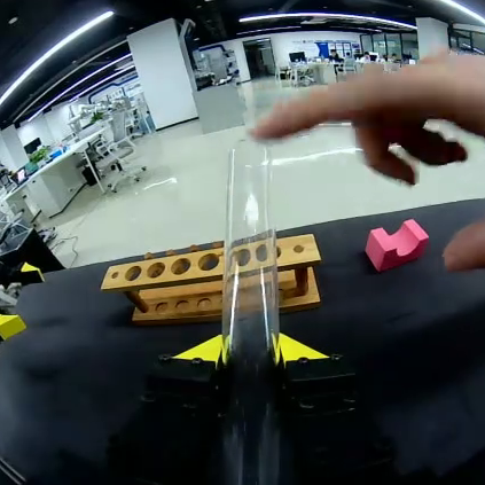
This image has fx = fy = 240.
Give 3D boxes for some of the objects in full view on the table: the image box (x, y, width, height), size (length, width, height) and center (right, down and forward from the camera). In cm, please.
- pink foam block: [366, 219, 63, 53]; [8.3, 4.0, 3.8]; [20.3, 0.5, 27.4] cm

